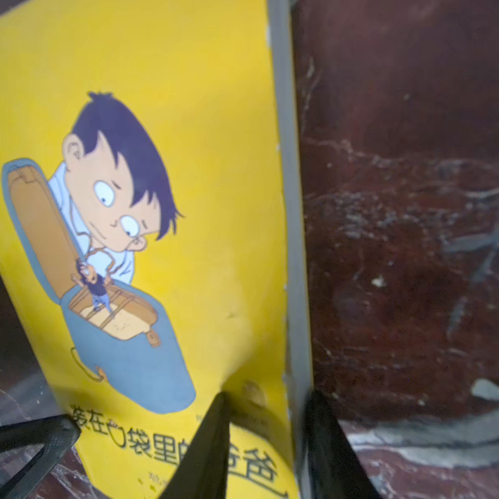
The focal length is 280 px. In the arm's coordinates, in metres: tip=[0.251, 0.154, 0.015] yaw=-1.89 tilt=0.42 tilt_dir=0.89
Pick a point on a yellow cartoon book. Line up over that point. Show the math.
Yellow cartoon book: at (114, 111)
Going straight down, the gripper lands at: (268, 405)
Offset right in the picture ≈ -0.042 m
Offset up in the picture ≈ 0.085 m
Picture right, in the arm's axes = (cos(yaw), sin(yaw)) = (cos(-1.89), sin(-1.89)) = (-0.314, -0.949)
Picture up, in the arm's axes = (-sin(yaw), cos(yaw)) = (0.949, -0.314)
Move = offset right * picture right + offset up * picture up = -0.042 * (-0.314, -0.949) + 0.085 * (0.949, -0.314) = (0.094, 0.013) m
Goal = tip + move = (0.251, 0.154) + (0.094, 0.013) = (0.345, 0.167) m
Distance to move = sqrt(0.094^2 + 0.013^2) = 0.095 m
Already lined up (within 0.02 m)? 0.095 >= 0.02, so no
